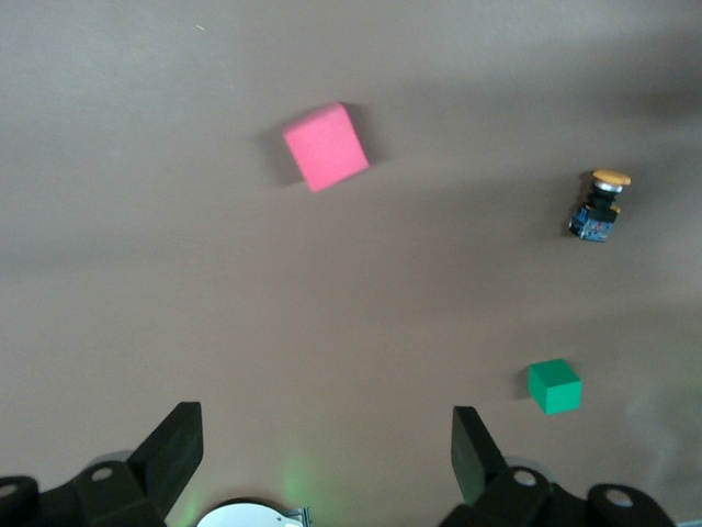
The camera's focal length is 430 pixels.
What offset, measured in the gripper's frame, separates the fingertips from the pink foam cube (mm)? Roughly is fine. Count right and down and forward as positive. -> -19, -156, 235
